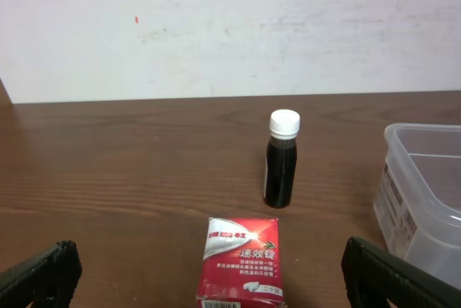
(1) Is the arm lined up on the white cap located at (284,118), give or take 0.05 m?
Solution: no
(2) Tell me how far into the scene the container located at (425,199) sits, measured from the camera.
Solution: 0.195 m
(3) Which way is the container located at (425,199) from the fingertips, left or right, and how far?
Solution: right 0.158 m
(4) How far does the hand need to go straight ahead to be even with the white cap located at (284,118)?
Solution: 0.197 m
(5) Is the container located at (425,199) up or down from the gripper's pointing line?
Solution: down
